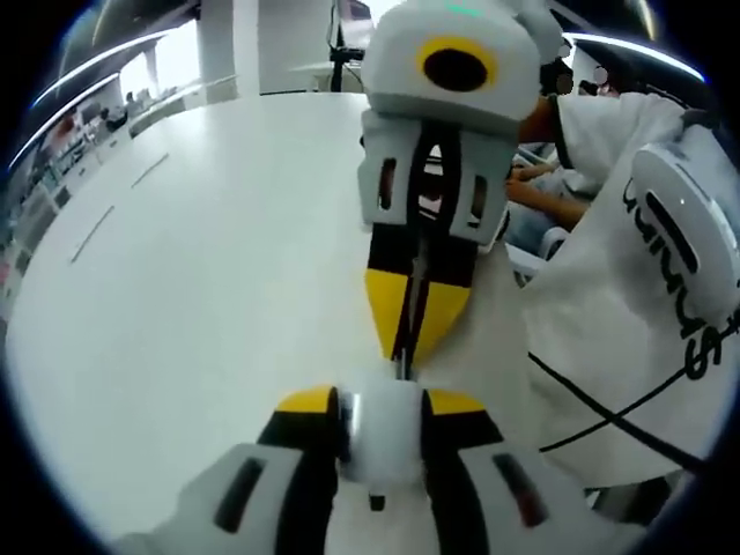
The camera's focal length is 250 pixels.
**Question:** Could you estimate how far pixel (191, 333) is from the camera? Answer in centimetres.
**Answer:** 13.1 centimetres

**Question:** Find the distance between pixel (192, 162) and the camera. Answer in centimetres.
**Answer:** 27.7 centimetres

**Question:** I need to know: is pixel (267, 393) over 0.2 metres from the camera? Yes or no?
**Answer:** No

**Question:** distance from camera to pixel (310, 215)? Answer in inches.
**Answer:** 8.2 inches

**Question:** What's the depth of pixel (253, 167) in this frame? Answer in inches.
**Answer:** 10.3 inches

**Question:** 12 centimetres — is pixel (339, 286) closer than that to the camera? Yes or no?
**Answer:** No

